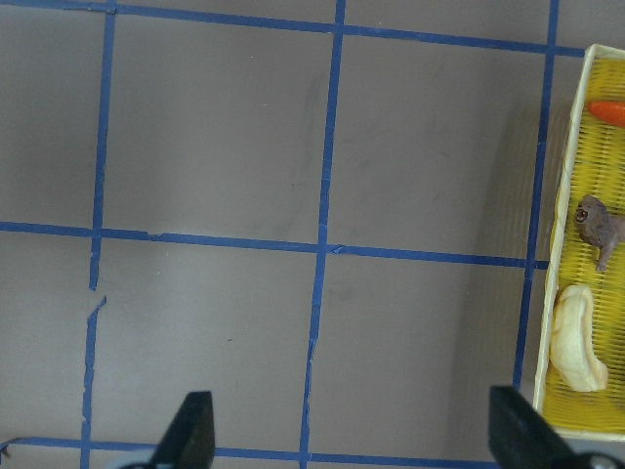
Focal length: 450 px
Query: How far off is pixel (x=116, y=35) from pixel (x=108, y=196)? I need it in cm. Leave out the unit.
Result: 17.1
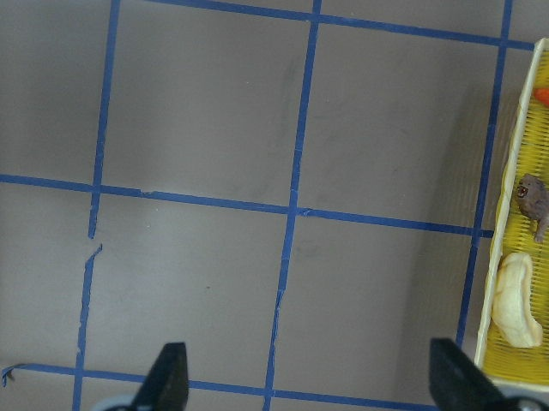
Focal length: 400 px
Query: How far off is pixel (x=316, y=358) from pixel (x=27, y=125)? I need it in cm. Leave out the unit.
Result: 46.2
